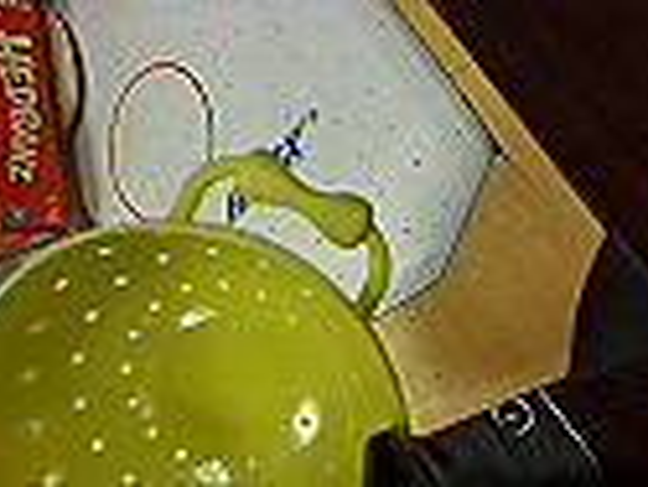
The distance from the camera to pixel <313, 240> is 0.29 meters.
Comparing the yellow-green colander at <173, 375> with pixel <349, 158>, the object at greater depth is pixel <349, 158>.
The picture puts pixel <80, 178> at a depth of 0.44 meters.
Of pixel <90, 220> and pixel <583, 173>, the one sitting further away is pixel <583, 173>.
Between pixel <85, 246> and pixel <427, 49>, the one more in the foreground is pixel <85, 246>.
The straight-line distance between the yellow-green colander at <173, 375> and pixel <90, 220> is 0.31 meters.
